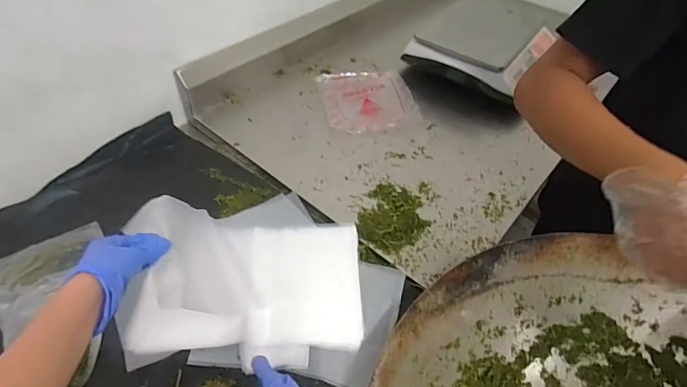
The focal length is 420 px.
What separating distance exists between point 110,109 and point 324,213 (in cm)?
47.7

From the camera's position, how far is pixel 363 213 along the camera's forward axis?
2.523 feet

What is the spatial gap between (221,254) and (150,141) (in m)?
0.405

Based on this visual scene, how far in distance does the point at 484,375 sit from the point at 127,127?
827 mm

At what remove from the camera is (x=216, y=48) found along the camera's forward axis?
2.982 feet

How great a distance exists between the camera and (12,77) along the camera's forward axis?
67.7 cm

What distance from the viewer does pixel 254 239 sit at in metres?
0.709

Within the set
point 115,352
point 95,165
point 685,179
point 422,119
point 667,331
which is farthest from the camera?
point 422,119

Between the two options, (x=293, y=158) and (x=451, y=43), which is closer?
(x=293, y=158)

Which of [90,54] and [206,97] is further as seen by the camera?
[206,97]

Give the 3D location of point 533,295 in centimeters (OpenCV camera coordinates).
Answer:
(32.9, 17.7, 72.3)

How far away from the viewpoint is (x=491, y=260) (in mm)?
686

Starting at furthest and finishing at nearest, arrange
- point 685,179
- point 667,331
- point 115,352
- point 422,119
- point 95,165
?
point 422,119 → point 95,165 → point 667,331 → point 115,352 → point 685,179

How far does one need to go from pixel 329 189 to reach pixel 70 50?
0.519 m

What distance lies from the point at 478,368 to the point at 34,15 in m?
0.911

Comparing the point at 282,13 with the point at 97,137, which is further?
the point at 282,13

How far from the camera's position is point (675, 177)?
1.261 ft

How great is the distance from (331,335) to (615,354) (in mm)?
504

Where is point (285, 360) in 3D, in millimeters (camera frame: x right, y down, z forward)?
(-81, 234, 585)

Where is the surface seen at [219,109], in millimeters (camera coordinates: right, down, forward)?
(-281, -189, 938)

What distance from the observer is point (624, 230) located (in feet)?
1.412

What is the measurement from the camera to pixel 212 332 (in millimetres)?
619

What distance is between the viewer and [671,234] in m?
0.397
